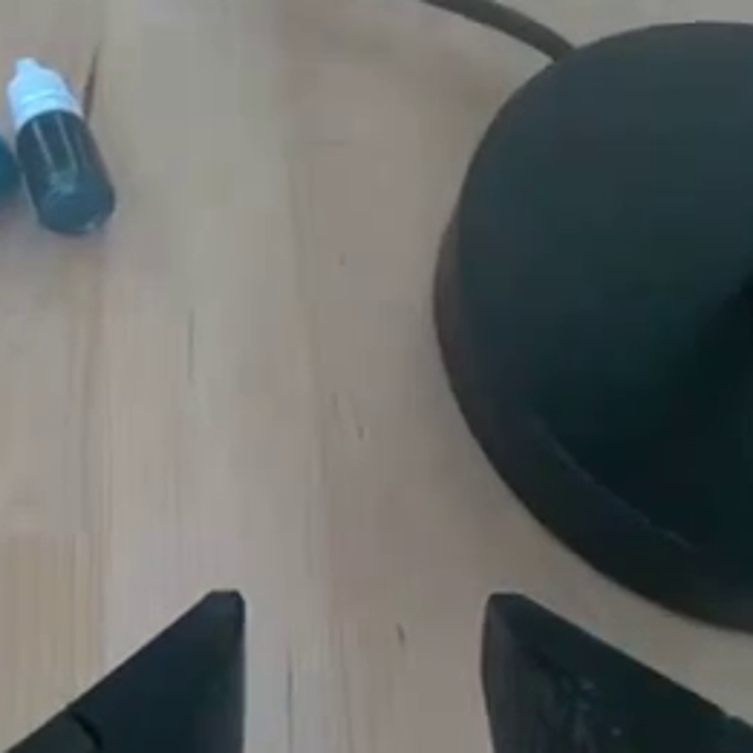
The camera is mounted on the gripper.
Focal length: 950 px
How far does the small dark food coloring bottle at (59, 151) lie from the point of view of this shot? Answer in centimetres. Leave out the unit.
21.5

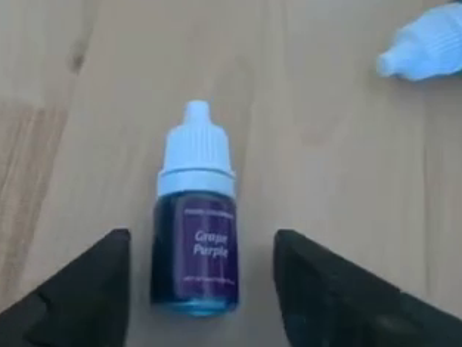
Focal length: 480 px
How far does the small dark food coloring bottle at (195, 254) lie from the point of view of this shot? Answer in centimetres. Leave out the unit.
9.7

